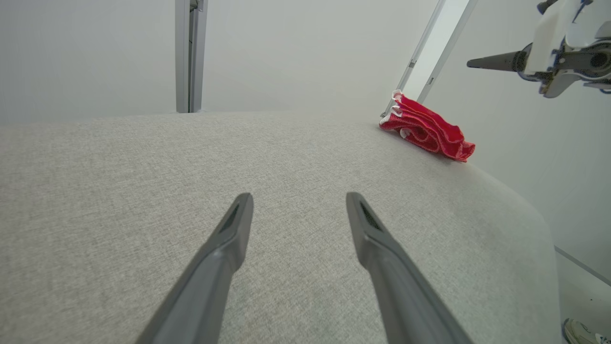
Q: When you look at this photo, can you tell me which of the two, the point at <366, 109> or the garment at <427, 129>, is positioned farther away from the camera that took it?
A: The point at <366, 109>.
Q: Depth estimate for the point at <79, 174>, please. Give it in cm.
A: 16.9 cm.
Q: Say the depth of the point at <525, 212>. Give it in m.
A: 0.376 m.
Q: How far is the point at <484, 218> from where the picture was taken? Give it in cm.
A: 30.6 cm.
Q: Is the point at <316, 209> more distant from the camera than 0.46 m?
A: Nope.
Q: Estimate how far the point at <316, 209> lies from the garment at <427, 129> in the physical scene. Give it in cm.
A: 31.0 cm.
